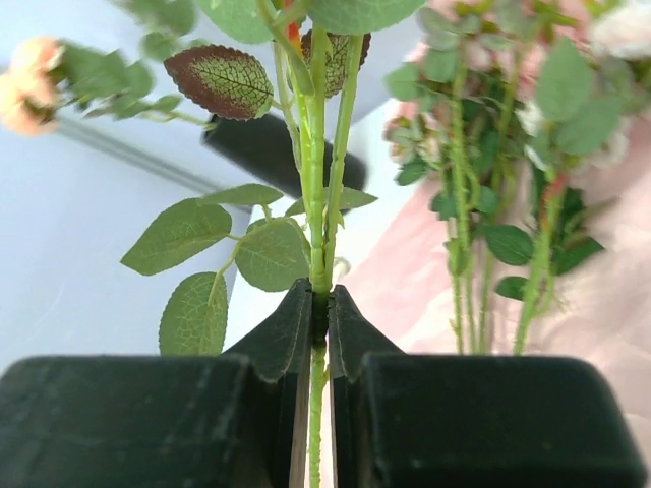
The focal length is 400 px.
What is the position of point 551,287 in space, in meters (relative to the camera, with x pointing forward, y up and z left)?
(0.275, -0.030, -0.157)

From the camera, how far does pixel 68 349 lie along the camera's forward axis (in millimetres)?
700

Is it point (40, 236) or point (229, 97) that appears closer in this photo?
point (229, 97)

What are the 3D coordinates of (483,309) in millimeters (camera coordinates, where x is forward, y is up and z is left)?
(320, -53, -126)

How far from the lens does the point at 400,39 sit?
50.4 cm

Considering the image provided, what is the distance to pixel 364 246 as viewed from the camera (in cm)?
50.8

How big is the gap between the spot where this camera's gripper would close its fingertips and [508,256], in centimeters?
19.9

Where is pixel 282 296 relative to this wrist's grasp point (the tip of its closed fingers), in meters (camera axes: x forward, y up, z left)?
(0.493, -0.067, 0.069)

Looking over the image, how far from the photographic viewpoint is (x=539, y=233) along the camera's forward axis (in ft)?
0.93

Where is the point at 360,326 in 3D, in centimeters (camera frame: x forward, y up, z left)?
(9.8, -2.0, -0.8)

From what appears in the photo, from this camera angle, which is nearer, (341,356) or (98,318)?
(341,356)

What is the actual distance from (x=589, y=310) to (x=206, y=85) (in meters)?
0.28

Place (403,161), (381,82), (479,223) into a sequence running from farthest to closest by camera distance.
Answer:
1. (381,82)
2. (403,161)
3. (479,223)

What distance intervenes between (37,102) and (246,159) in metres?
0.26

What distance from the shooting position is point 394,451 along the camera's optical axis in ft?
0.11

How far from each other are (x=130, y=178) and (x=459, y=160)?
712mm

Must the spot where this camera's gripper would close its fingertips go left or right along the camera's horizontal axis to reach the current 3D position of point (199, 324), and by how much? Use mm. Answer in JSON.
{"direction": "left", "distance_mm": 43}

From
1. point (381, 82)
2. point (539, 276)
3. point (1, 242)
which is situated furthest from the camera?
point (1, 242)

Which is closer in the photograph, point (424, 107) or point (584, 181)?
point (584, 181)

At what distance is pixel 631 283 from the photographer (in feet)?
0.82

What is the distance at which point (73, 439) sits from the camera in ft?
0.10

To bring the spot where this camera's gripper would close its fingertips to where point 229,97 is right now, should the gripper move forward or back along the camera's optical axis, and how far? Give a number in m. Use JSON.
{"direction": "back", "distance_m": 0.030}

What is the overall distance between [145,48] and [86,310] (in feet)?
1.69

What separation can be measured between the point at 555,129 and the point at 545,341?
14.9cm

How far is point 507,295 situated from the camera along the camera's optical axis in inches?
11.34

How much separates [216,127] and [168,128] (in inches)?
13.10

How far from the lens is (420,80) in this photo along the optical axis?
1.206 ft
